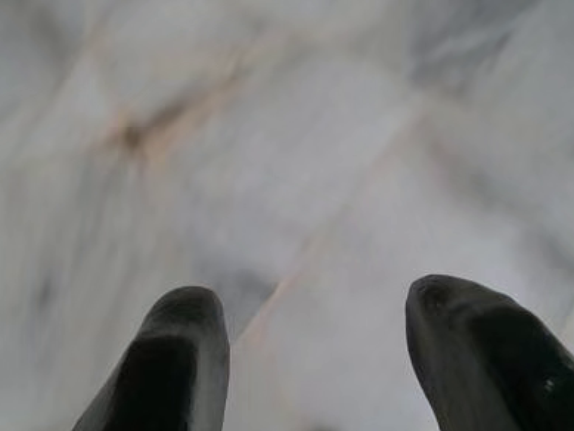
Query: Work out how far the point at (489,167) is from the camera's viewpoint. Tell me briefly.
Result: From the viewpoint of this photo, the point at (489,167) is 72.4 centimetres away.
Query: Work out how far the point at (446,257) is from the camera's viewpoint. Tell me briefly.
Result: From the viewpoint of this photo, the point at (446,257) is 69.1 centimetres away.
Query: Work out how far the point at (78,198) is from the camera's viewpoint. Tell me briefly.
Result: From the viewpoint of this photo, the point at (78,198) is 75.7 centimetres away.
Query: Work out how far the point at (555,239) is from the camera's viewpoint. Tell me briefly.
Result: From the viewpoint of this photo, the point at (555,239) is 68.9 centimetres away.
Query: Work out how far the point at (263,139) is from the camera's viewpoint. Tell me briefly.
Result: From the viewpoint of this photo, the point at (263,139) is 75.6 centimetres away.
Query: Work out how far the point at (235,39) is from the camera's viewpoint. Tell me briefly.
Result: From the viewpoint of this photo, the point at (235,39) is 81.9 centimetres away.
